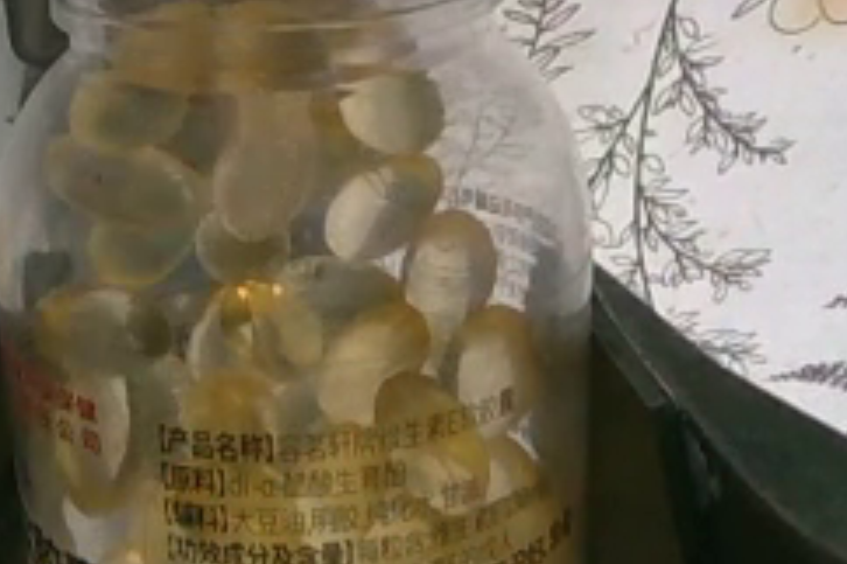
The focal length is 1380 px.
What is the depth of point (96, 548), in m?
0.106
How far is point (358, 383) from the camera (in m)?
0.100
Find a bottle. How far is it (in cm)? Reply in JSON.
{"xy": [295, 211], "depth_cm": 10.1}
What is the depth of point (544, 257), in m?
0.110
